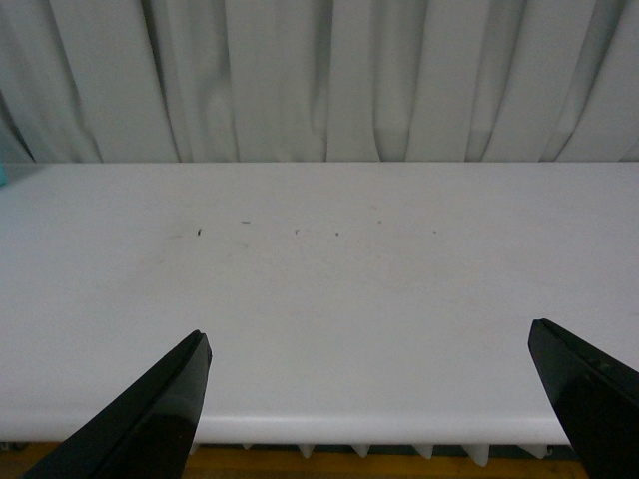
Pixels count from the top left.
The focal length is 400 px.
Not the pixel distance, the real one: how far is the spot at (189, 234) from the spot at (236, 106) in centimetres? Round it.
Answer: About 22 centimetres, straight-line.
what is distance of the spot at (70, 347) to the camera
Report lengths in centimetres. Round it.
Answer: Roughly 37 centimetres from the viewpoint.
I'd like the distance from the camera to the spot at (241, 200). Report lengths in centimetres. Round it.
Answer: The depth is 61 centimetres.
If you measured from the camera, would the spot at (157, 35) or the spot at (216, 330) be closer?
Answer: The spot at (216, 330) is in front.
